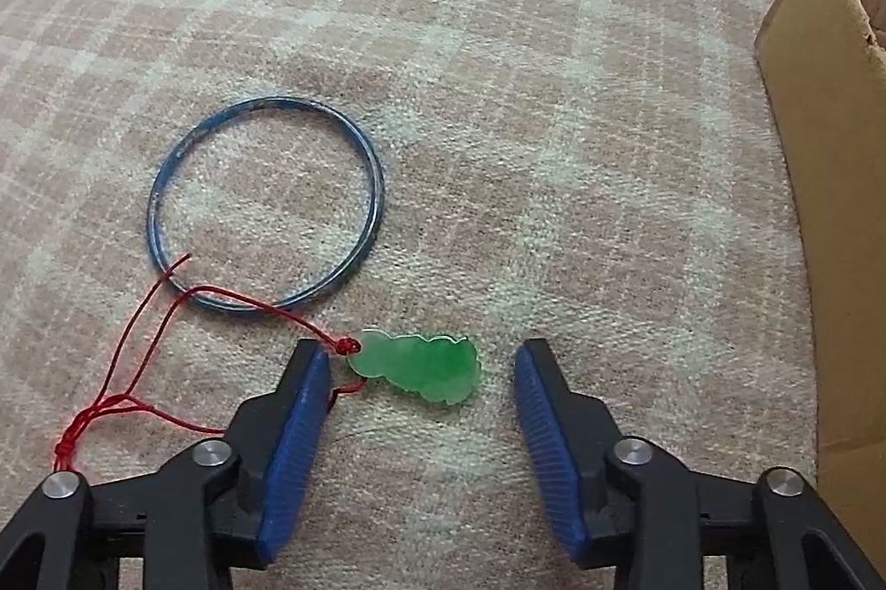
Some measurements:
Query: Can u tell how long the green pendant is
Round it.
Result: 3 cm
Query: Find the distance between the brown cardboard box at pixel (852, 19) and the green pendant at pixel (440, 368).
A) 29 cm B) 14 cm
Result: B
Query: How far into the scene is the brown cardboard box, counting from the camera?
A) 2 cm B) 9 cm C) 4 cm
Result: B
